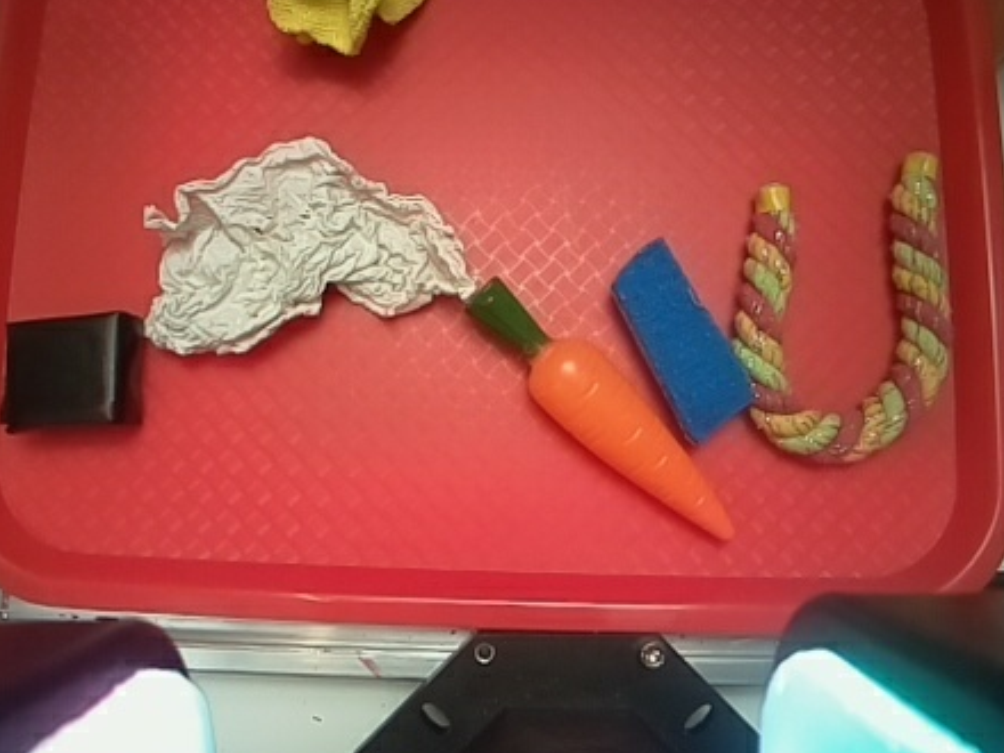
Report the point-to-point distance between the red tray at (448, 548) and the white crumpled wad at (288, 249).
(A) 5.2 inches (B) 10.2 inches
A
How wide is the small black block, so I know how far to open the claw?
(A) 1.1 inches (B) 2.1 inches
B
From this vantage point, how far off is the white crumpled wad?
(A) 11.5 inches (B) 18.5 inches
A
